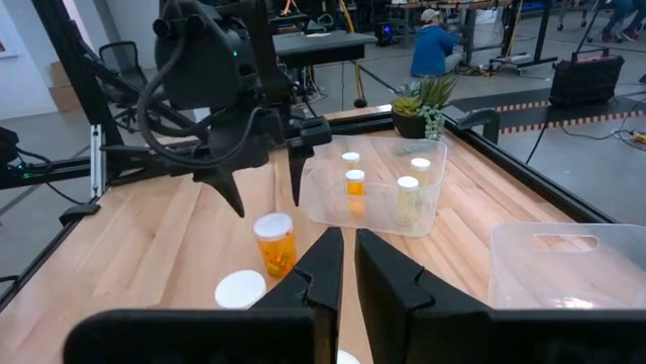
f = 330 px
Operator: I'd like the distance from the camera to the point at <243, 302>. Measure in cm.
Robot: It's roughly 27.2 cm from the lens.
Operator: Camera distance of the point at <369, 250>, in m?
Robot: Looks like 0.088 m.
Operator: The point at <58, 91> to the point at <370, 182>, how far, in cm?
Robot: I'd say 518.3 cm.
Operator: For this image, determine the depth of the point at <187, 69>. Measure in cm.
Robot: The camera is 25.1 cm from the point at <187, 69>.
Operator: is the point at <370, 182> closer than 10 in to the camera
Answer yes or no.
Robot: no
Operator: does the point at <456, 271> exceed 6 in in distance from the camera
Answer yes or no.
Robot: yes
